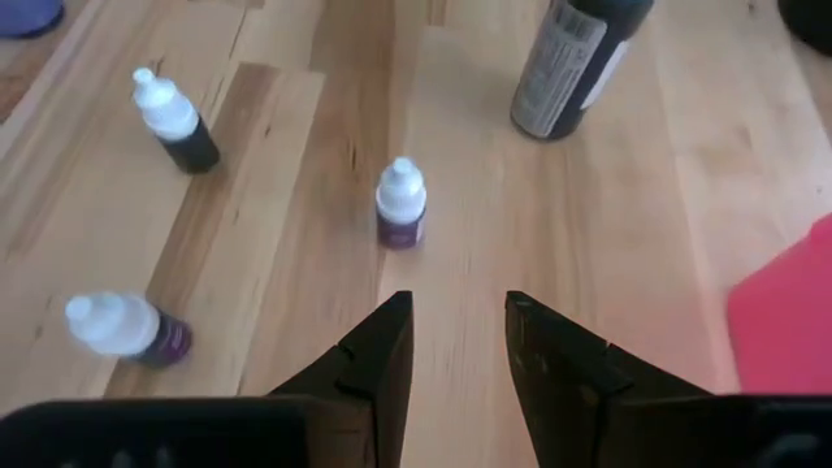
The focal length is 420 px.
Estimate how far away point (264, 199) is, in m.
0.179
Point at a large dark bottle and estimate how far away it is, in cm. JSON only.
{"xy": [590, 26], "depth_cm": 14.9}
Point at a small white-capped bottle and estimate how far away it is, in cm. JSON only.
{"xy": [399, 193], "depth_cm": 13.9}
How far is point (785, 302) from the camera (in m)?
0.145
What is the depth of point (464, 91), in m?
0.215
